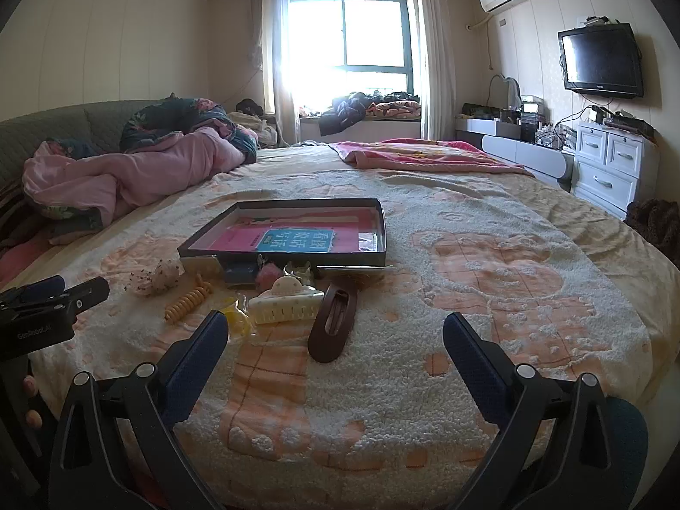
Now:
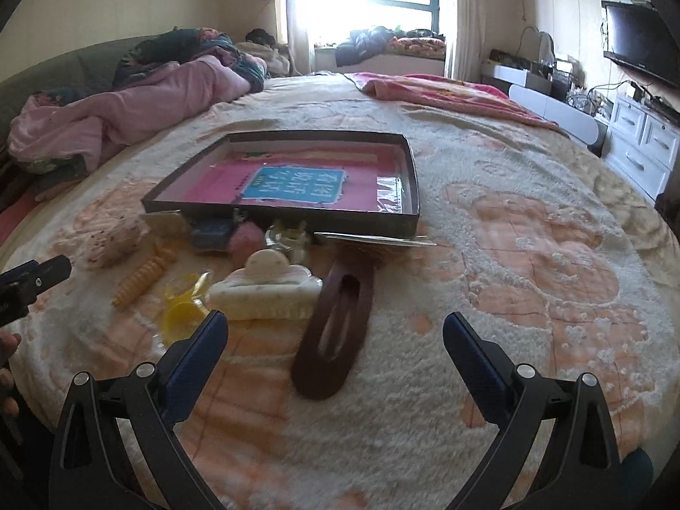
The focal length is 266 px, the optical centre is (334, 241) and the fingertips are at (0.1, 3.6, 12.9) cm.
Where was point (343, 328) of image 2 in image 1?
[338, 320]
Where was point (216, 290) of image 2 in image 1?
[253, 301]
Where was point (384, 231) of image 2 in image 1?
[363, 263]
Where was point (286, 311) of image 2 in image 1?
[301, 312]
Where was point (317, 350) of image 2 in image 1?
[324, 330]
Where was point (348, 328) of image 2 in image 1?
[342, 320]
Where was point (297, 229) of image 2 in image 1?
[304, 266]
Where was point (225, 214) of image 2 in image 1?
[250, 258]
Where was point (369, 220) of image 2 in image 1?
[352, 258]
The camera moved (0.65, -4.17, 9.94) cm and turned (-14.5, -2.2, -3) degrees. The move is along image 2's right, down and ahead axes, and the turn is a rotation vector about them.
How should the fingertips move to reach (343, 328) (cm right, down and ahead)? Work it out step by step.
Match in image 1: (338, 320)
Lens distortion: small
Corrected for the turn = (338, 320) rotated by (14.5, 2.2, 3) degrees = (346, 251)
Parallax in y = 251 - 328 = -77 px
Pixels from centre = 251 - 241 = 10 px
Depth = (focal length * move down - pixels from centre * move ahead) / parallax = (266 * (-4.17) - 10 * 9.94) / (-77) = (-1109.22 - 99.4) / (-77) = -1208.62 / (-77) = 15.7 cm
Right of the camera: about 0.5 cm
Down from the camera: about 5.3 cm
From the fingertips = (right, down, depth) - fingertips = (0.5, 5.3, 15.7) - (0.1, 3.6, 12.9) = (0.4, 1.7, 2.8) cm
Would closing now pinch that exact spot? no
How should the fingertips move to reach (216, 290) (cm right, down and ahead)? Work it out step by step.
Match in image 1: (253, 301)
Lens distortion: small
Corrected for the turn = (253, 301) rotated by (14.5, 2.2, 3) degrees = (265, 229)
Parallax in y = 229 - 290 = -61 px
Pixels from centre = 229 - 241 = -12 px
Depth = (focal length * move down - pixels from centre * move ahead) / parallax = (266 * (-4.17) - (-12) * 9.94) / (-61) = (-1109.22 - (-119.28)) / (-61) = -989.94 / (-61) = 16.2 cm
Right of the camera: about -7.9 cm
Down from the camera: about 3.3 cm
From the fingertips = (right, down, depth) - fingertips = (-7.9, 3.3, 16.2) - (0.1, 3.6, 12.9) = (-8.0, -0.3, 3.3) cm
Would closing now pinch that exact spot? no
